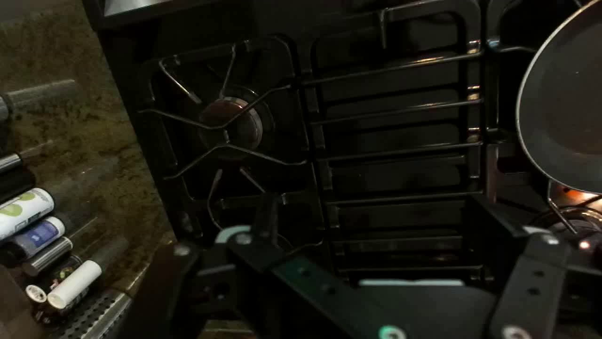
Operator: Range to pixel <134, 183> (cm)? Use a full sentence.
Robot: From the viewpoint of this photo, pixel <134, 183> is 61.2 cm away.
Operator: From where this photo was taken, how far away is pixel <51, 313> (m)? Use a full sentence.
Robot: Along the camera's viewing axis, pixel <51, 313> is 0.655 m out.
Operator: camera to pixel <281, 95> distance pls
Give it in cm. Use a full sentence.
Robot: In this image, the depth of pixel <281, 95> is roughly 45.0 cm.
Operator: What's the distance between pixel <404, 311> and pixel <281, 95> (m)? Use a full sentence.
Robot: The distance separating pixel <404, 311> and pixel <281, 95> is roughly 0.392 m.
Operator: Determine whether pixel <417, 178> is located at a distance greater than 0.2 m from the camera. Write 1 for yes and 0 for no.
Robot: 1
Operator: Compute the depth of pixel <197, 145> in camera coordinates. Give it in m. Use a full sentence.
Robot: In this image, the depth of pixel <197, 145> is roughly 0.516 m.
